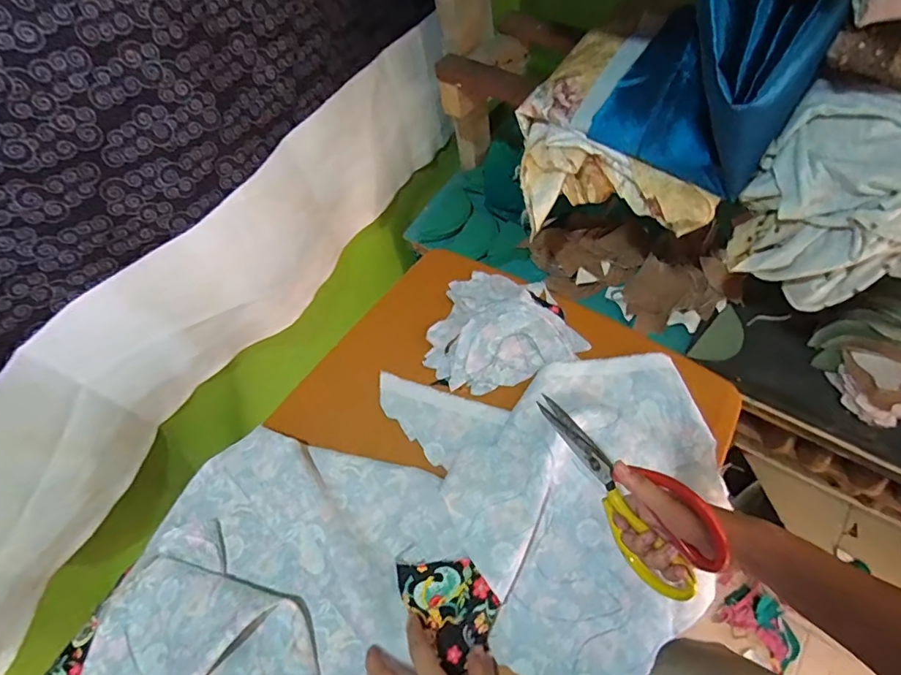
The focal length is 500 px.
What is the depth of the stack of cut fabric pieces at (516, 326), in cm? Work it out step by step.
Edges: (428, 342), (588, 342)
Physical size ≈ 20.9 cm
Apparent size = 588 − 428 = 160 px
Depth = focal length × physical size / apparent size = 500 × 20.9 / 160 = 65.3 cm
